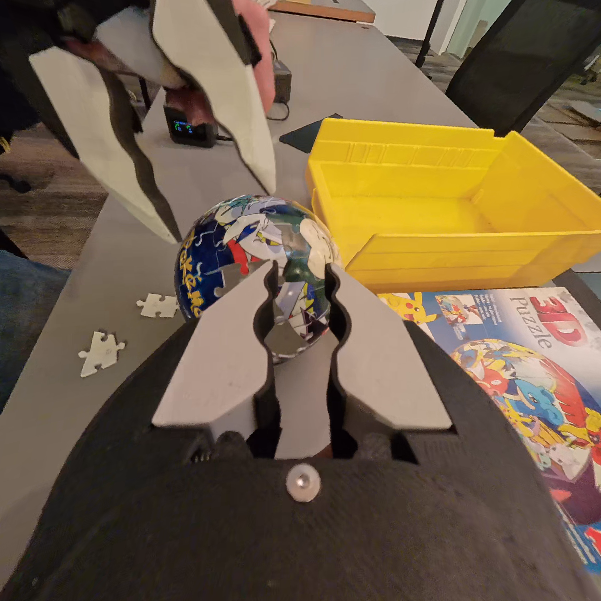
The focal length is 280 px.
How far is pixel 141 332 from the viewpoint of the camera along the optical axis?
260 mm

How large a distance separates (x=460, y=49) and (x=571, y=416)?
5.50 meters

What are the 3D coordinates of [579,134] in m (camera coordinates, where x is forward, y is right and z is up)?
(2.601, 2.693, 1.607)

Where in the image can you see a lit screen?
(189, 129)

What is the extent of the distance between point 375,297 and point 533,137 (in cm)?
346.0

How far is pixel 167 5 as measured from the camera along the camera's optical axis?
11.1cm

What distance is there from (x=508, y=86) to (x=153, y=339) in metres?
1.25

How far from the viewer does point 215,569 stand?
4.1 centimetres

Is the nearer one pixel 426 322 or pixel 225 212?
pixel 225 212

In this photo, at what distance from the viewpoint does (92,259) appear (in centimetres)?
30.1

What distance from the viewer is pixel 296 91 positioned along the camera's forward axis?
2.205 feet

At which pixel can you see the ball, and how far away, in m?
[257, 247], 0.161 m

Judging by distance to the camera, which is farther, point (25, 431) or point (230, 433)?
point (25, 431)

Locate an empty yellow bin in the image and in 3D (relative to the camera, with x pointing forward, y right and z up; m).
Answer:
[437,211], at (0.421, 0.211, 0.138)

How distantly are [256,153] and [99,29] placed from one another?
0.09 meters

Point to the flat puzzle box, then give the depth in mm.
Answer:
(526,390), 211 mm

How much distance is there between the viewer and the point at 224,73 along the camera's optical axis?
0.12 m

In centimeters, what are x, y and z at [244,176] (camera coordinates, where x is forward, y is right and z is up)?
(43.3, -8.7, 19.7)

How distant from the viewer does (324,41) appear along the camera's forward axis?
38.21 inches

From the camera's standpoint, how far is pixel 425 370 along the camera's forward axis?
0.08 m

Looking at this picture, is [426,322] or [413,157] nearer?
[426,322]
